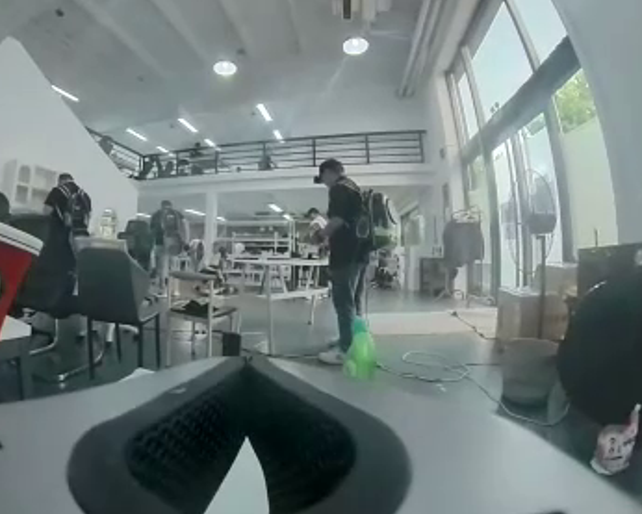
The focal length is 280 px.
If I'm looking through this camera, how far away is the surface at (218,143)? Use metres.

6.803 metres

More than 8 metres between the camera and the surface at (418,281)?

nope

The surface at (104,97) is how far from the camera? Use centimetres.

557.9 centimetres

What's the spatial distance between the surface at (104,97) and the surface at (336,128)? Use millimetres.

6635 millimetres

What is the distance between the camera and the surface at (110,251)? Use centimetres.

117.2 centimetres

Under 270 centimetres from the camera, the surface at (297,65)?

nope

